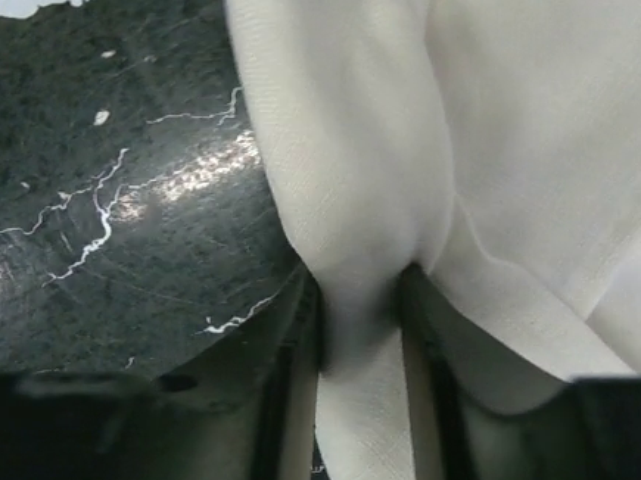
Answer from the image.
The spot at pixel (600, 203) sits 13.7 cm from the camera.
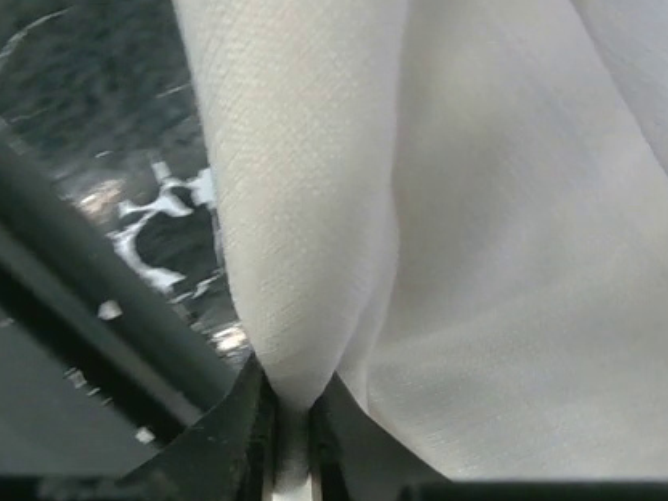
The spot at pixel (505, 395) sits 15.0 cm from the camera.
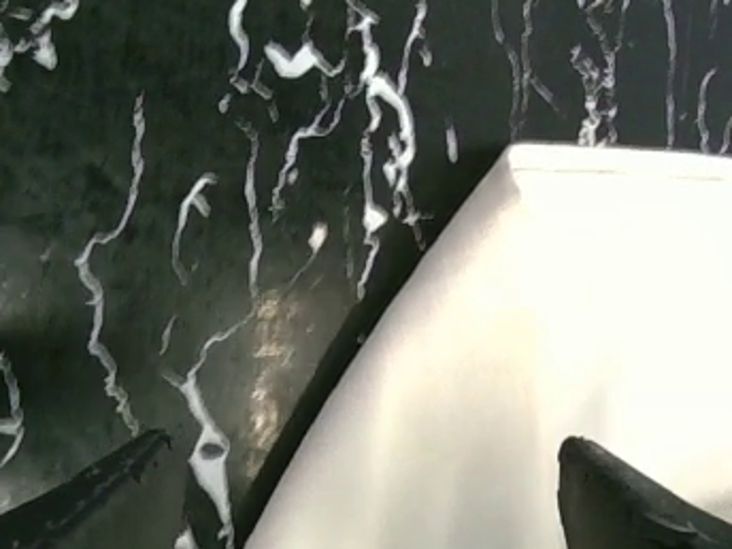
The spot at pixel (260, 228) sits 22.6 cm from the camera.
